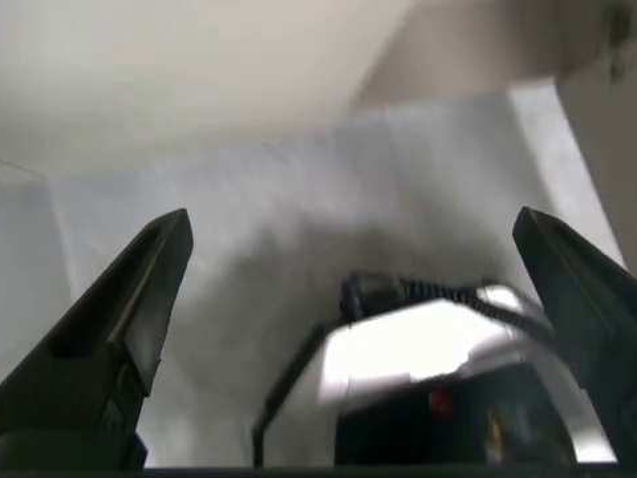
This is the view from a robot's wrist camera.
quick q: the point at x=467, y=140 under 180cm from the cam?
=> Yes
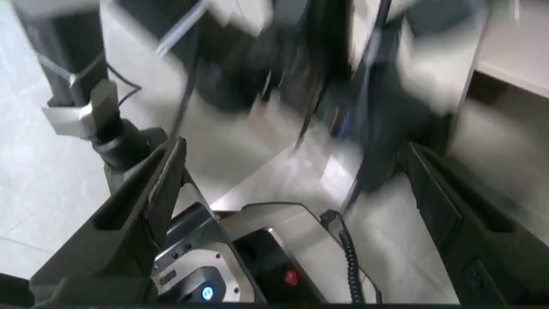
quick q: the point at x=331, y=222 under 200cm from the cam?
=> Yes
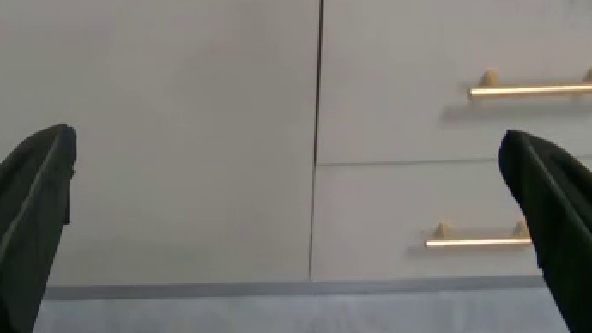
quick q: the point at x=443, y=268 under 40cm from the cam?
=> No
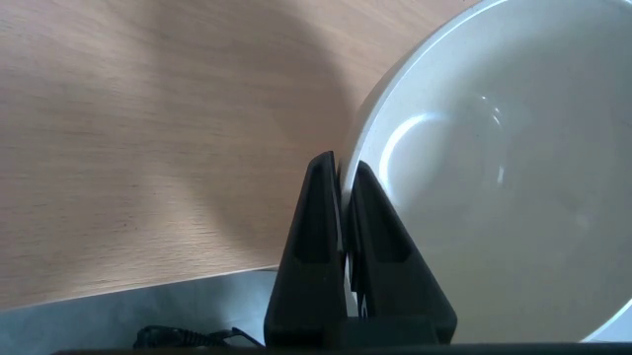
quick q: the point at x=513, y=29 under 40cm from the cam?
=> Yes
